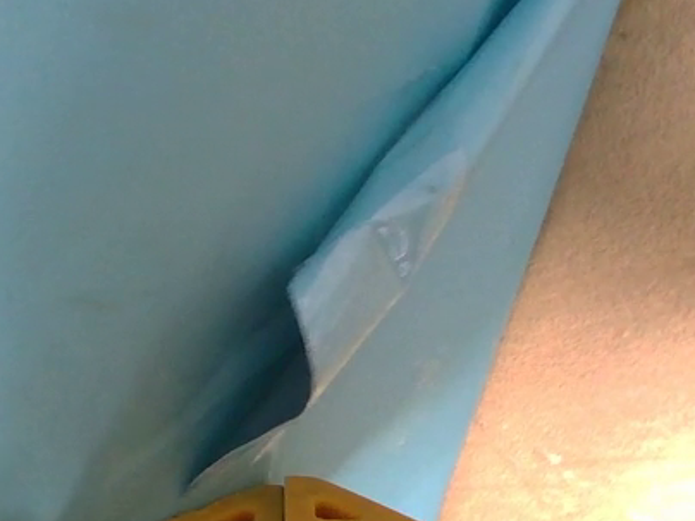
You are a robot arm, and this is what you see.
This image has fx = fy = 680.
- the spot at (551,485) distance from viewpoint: 5.2 inches
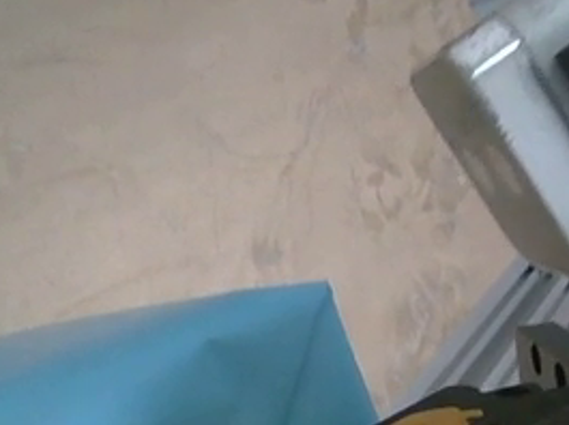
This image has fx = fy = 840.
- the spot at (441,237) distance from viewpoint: 22.3 inches
